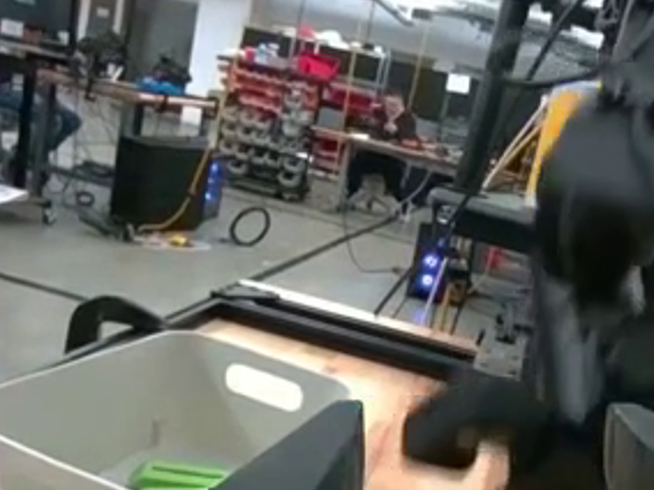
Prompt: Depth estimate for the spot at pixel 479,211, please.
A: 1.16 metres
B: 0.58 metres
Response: A: 1.16 metres

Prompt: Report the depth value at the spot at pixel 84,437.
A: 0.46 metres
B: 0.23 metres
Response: A: 0.46 metres

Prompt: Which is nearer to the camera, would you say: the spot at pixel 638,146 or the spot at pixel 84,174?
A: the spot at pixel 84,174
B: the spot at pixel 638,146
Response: B: the spot at pixel 638,146

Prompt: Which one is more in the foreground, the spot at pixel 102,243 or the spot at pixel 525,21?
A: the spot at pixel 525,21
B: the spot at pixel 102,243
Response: A: the spot at pixel 525,21

